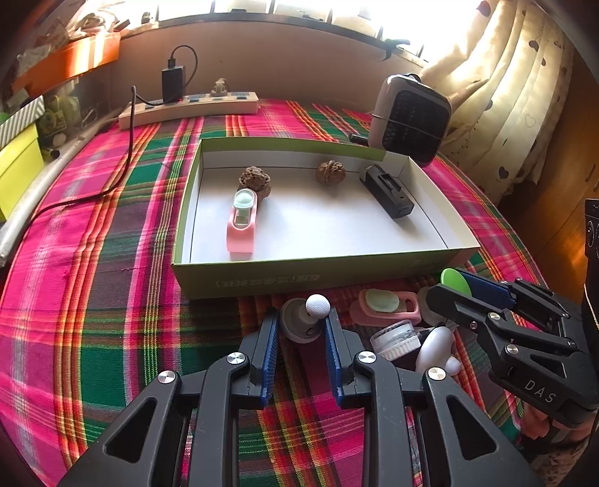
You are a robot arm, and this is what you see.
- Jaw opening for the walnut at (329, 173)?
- 28 millimeters.
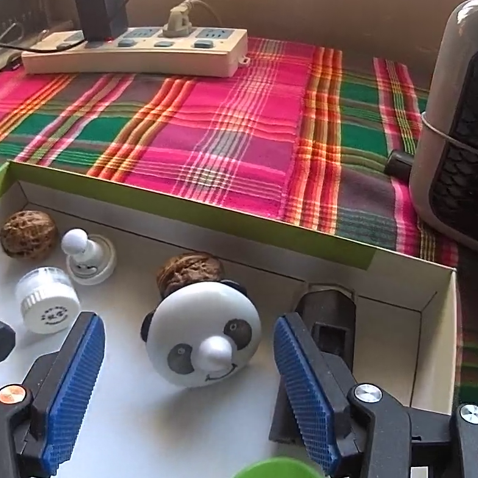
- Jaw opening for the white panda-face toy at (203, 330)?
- 44 millimeters.
